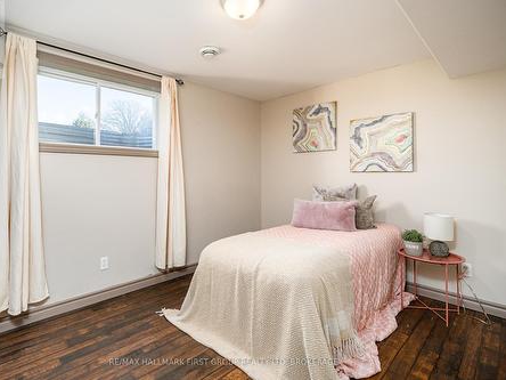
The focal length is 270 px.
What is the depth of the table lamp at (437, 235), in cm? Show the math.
Edges: (438, 213), (438, 257)
Actual span ≈ 35.8 cm
Span in the image = 257 − 213 = 44 px
Distance = focal length × actual span ÷ span in the image = 270 × 35.8 ÷ 44 = 219.7 cm
